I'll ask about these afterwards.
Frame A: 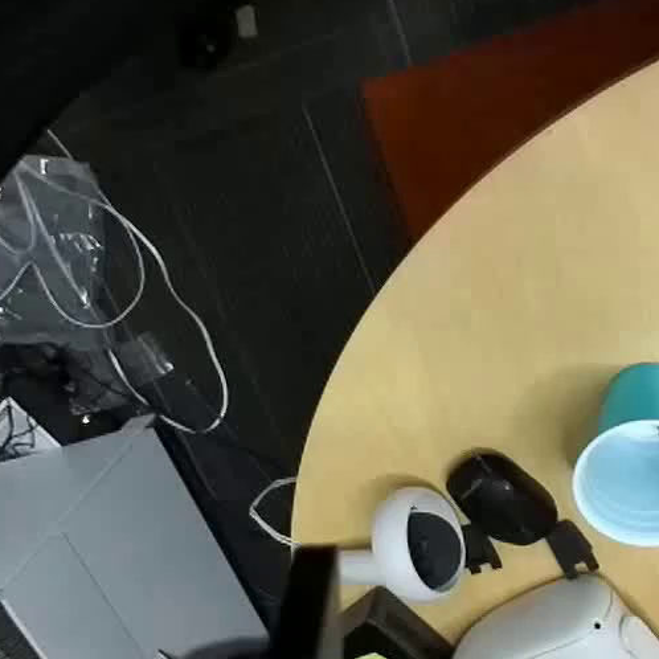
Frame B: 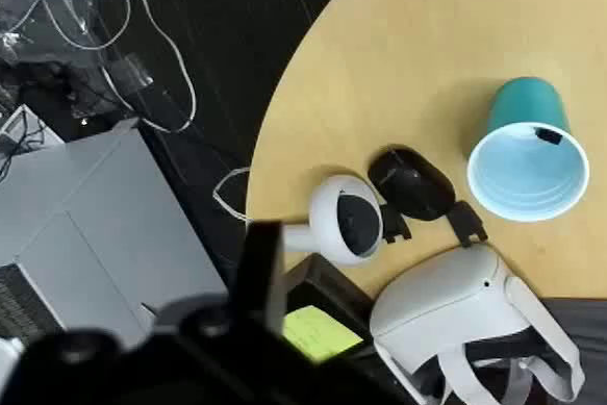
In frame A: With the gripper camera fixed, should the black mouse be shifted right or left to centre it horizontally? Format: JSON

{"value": "left"}

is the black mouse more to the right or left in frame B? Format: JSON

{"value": "right"}

